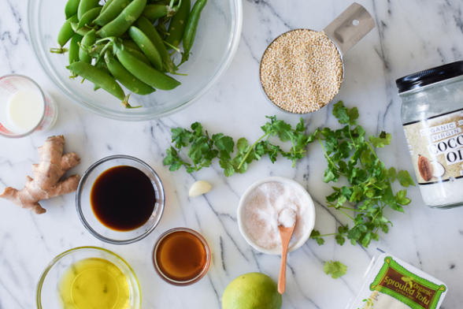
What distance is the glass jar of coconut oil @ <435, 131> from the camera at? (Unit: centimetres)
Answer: 54.9
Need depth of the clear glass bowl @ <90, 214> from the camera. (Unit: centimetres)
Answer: 58.8
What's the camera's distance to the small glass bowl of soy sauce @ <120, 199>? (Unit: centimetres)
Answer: 58.5
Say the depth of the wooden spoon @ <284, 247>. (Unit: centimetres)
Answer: 57.7
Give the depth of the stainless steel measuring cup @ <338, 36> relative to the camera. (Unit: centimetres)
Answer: 56.6
